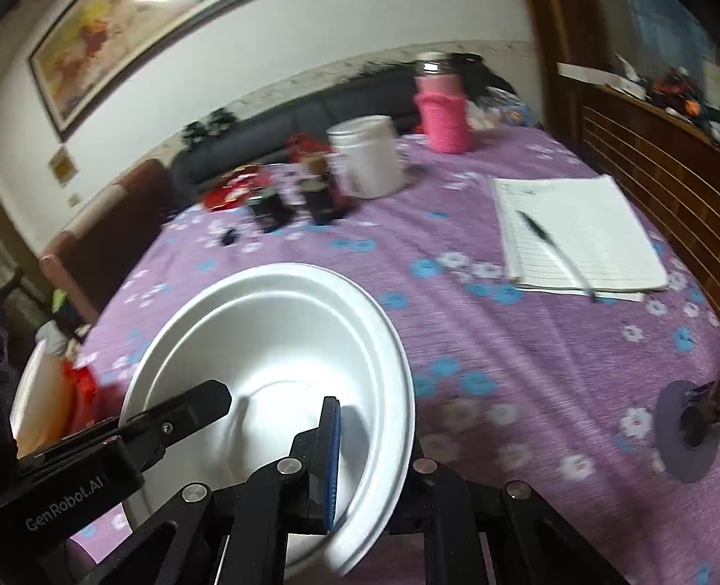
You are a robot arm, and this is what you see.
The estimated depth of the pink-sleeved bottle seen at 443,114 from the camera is 43.6 cm.
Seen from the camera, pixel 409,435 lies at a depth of 7.3 cm.
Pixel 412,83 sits 117.8 cm from the camera.
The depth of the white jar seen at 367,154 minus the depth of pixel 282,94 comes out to -100.2 cm.
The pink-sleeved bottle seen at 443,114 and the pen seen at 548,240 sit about 30.0 cm from each other.
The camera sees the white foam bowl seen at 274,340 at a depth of 14.2 cm.
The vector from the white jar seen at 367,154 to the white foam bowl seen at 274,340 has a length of 32.3 cm.
